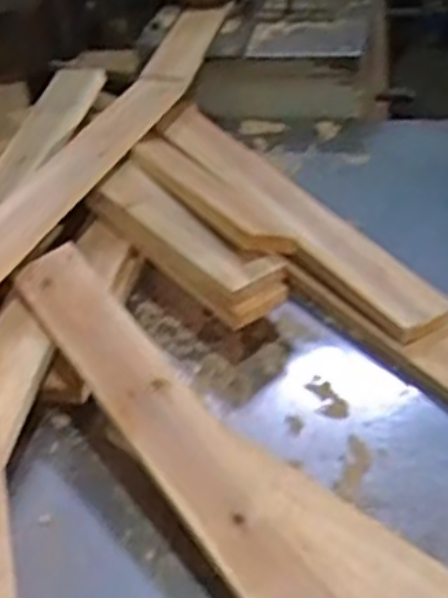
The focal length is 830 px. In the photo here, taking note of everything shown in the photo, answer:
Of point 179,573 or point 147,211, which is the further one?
point 147,211

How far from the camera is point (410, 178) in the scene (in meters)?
1.156

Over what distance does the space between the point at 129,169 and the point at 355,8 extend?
2.014ft

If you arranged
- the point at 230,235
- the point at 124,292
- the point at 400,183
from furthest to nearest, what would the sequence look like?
the point at 400,183 → the point at 124,292 → the point at 230,235

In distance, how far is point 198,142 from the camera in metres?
1.162

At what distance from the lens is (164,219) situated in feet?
3.191

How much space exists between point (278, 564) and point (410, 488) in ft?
0.512

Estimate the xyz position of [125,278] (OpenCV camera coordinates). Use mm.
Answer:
(-118, -26, 1008)

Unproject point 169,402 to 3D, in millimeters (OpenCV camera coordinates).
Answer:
(-49, 92, 778)

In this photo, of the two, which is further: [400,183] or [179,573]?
[400,183]

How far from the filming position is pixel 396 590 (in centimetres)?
66.7

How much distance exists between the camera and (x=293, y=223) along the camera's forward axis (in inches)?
39.71

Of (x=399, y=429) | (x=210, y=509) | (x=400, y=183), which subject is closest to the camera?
(x=210, y=509)

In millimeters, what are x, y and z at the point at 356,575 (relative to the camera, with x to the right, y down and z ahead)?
(103, 211, 675)

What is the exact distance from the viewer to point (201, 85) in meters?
1.328

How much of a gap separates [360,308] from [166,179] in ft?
0.974

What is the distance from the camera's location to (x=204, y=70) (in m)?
1.319

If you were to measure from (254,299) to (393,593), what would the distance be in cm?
31.3

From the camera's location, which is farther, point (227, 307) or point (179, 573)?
point (227, 307)

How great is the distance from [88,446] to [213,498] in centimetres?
18.5

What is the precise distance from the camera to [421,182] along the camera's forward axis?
1.149 metres

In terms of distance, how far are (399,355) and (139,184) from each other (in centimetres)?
38.0

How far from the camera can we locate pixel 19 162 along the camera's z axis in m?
1.053
